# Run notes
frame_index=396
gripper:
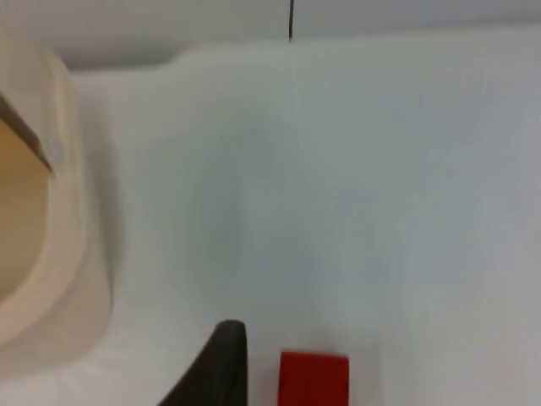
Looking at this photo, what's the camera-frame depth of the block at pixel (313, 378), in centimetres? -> Around 36.1cm.
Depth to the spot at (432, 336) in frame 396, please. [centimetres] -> Around 42.3cm.
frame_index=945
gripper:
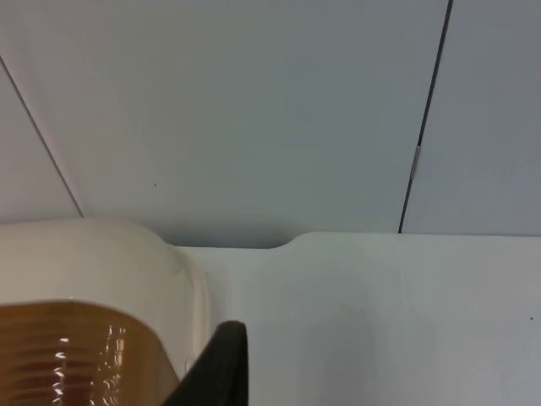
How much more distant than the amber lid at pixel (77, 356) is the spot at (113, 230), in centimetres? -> Around 5.6cm.
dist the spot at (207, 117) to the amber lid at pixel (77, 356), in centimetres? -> Around 28.1cm.
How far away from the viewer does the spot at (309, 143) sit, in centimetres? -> Around 53.3cm.
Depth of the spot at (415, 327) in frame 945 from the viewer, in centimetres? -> Around 55.0cm.
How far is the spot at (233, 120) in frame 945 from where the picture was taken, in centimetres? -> Around 51.7cm.
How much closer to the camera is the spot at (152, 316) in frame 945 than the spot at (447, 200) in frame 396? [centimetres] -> 16.0cm.
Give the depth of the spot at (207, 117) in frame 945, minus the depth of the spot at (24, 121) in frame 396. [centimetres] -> 21.0cm.
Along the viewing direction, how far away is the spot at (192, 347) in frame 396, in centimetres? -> Around 41.9cm.
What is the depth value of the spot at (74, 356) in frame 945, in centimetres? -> Around 31.1cm.
